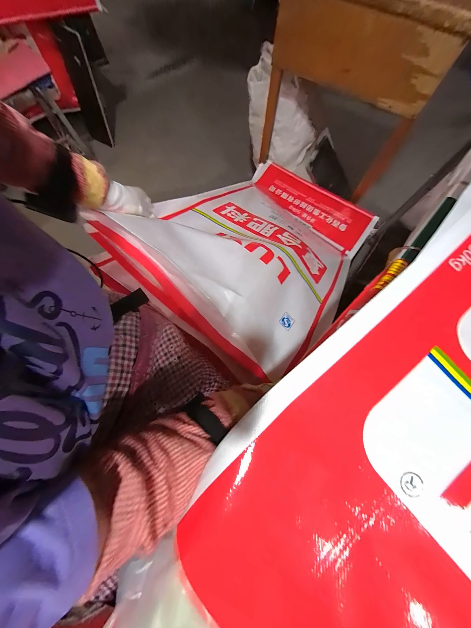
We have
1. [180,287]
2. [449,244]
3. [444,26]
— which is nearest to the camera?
[449,244]

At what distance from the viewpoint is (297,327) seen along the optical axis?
483 millimetres

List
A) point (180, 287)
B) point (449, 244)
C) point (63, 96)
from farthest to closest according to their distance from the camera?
point (63, 96) > point (180, 287) > point (449, 244)

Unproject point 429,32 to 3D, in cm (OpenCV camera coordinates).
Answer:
(47.3, -68.7, 51.1)

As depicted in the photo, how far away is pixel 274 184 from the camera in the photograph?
3.203 feet

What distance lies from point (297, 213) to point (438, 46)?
20.52 inches

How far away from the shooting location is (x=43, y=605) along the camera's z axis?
0.415 ft

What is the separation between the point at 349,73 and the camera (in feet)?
2.257

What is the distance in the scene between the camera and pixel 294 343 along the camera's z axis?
0.465m

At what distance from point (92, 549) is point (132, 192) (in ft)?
1.733

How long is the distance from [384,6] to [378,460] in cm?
100.3

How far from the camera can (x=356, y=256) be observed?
0.857m

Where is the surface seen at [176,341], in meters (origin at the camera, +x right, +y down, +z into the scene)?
(-0.103, 0.048, 0.366)

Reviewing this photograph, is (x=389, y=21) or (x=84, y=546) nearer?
(x=84, y=546)

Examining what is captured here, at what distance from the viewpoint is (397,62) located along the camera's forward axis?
59.0cm

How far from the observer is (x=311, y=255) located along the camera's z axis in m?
0.643

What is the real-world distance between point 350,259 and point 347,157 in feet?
3.289

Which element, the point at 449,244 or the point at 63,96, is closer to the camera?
the point at 449,244

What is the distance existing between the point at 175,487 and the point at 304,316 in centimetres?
41.2

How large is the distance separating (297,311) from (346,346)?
0.262 m

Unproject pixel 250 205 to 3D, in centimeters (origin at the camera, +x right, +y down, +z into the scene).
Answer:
(5.1, -38.4, 73.9)

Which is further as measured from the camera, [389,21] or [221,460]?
[389,21]

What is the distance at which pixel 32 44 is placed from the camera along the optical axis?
3.487 ft
